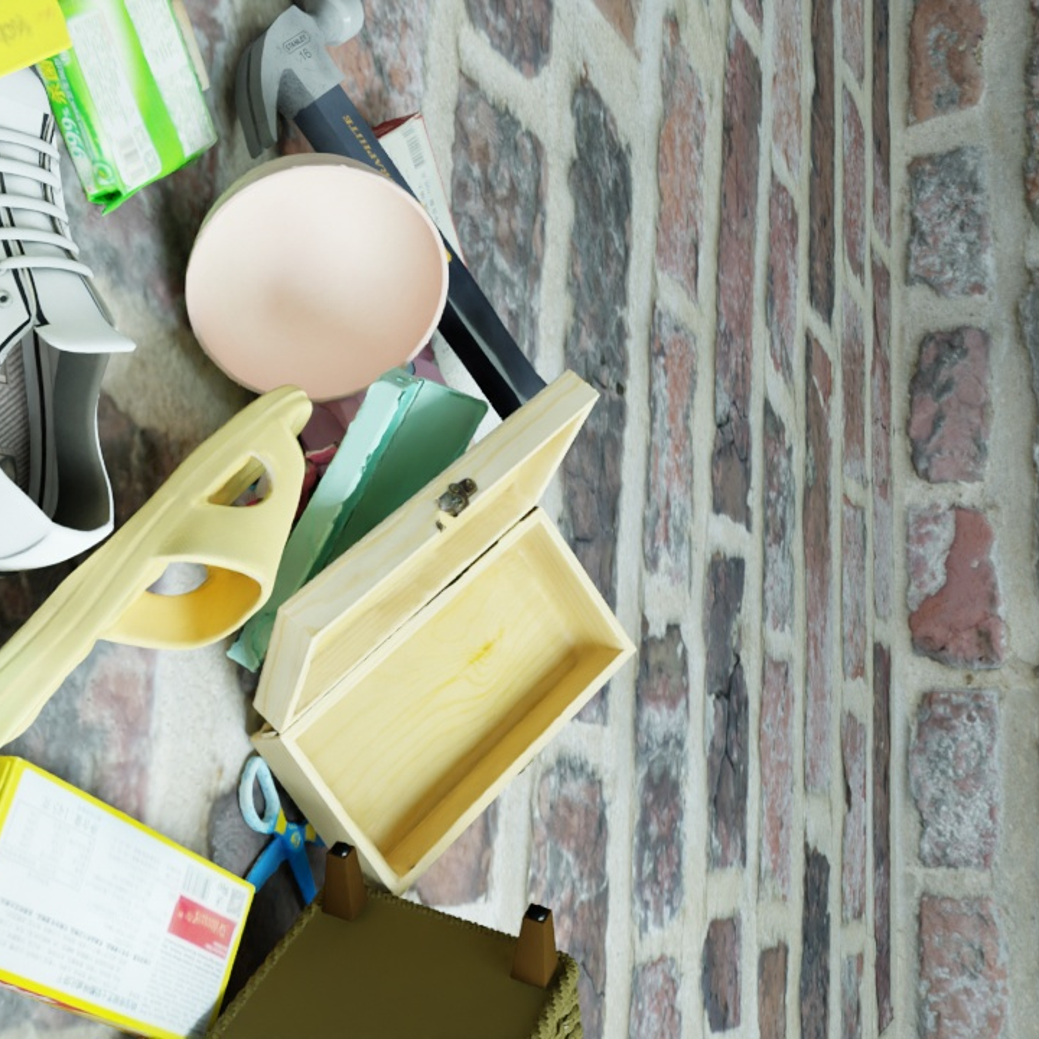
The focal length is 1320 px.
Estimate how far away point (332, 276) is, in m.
0.737
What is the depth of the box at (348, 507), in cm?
78.4
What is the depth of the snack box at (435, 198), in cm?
97.4
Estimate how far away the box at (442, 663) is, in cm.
80.7
